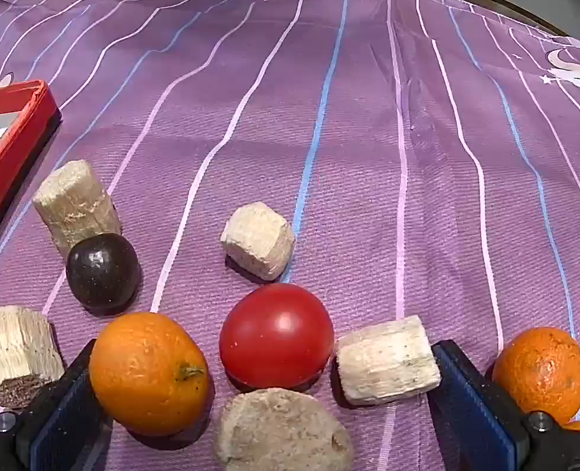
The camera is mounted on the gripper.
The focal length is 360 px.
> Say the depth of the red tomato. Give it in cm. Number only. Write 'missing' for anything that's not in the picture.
9.2
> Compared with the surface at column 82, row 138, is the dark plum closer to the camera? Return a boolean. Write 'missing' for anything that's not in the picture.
true
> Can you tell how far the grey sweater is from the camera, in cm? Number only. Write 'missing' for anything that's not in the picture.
missing
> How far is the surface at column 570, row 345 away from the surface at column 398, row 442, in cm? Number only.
6.3
